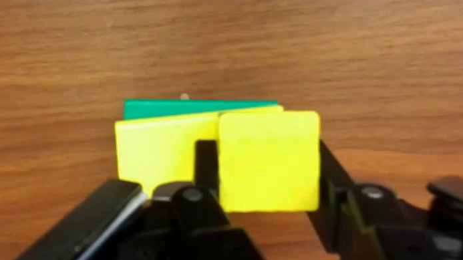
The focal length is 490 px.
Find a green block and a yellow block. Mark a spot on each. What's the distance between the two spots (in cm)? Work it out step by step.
Green block: at (141, 108), depth ≈ 21.4 cm
Yellow block: at (268, 155), depth ≈ 14.8 cm
Difference across the image ≈ 4.7 cm
Depth difference = 21.4 - 14.8 = 6.6 cm
Straight-line distance = √(difference across the image² + depth difference²) = √(4.7² + 6.6²) = 8.1 cm
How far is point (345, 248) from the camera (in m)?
0.098
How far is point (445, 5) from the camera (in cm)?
22.3
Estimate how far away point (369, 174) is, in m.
0.225
